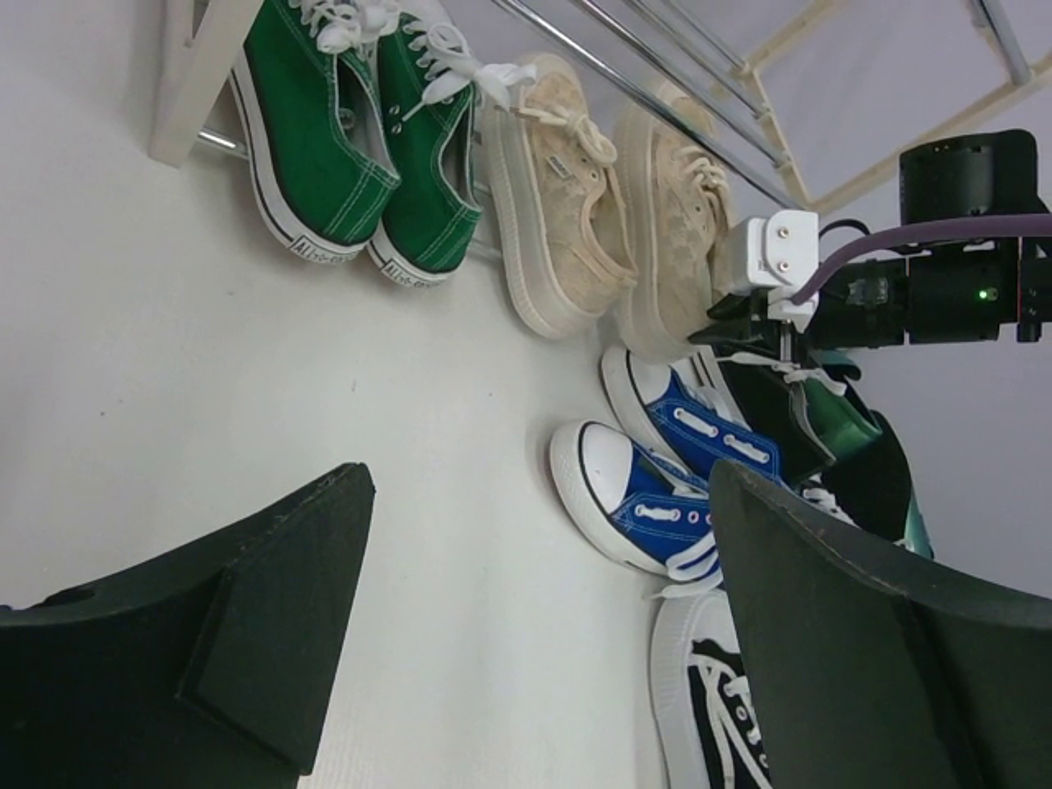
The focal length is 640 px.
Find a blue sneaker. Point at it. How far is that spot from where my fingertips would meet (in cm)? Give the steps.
Where the fingertips would meet: at (538, 478), depth: about 14.9 cm
Blue sneaker: at (636, 505), depth: about 46.9 cm
Forward = object depth - fingertip depth = 46.9 - 14.9 = 32.0 cm
Right of the fingertips: about 7.4 cm
Down from the fingertips: about 6.1 cm
Total distance = sqrt(forward^2 + right^2 + down^2) = sqrt(32.0^2 + 7.4^2 + 6.1^2) = 33.4 cm
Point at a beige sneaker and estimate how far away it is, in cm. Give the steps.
Position in the image: (549, 156)
Edges: (496, 205), (616, 184)
Apparent size = sqrt((616 - 496)^2 + (205 - 184)^2) = 122 px
True size: about 9.4 cm
Distance from the camera = focal length * true size / apparent size = 640 * 9.4 / 122 = 49.3 cm
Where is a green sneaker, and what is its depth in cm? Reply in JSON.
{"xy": [326, 179], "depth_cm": 33.9}
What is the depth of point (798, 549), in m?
0.097
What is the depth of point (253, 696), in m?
0.090
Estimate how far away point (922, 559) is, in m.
0.088
